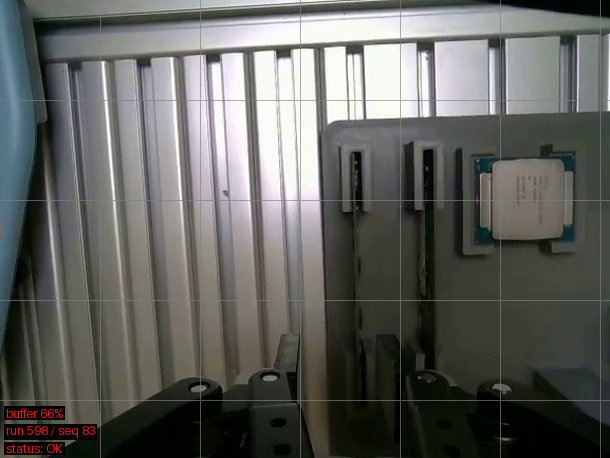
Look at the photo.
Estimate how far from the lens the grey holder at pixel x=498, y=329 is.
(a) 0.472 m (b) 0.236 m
(b)

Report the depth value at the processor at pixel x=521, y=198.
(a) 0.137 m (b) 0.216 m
(b)

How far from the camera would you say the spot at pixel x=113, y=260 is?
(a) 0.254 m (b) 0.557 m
(a)

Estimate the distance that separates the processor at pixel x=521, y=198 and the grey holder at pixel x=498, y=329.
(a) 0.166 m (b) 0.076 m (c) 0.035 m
(b)

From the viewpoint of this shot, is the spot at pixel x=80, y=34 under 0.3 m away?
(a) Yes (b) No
(a)

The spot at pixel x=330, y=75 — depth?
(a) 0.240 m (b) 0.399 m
(a)

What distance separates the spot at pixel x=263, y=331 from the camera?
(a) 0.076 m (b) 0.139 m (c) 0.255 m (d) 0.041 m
(c)

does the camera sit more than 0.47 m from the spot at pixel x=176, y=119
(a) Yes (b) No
(b)

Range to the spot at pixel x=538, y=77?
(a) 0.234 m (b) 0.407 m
(a)

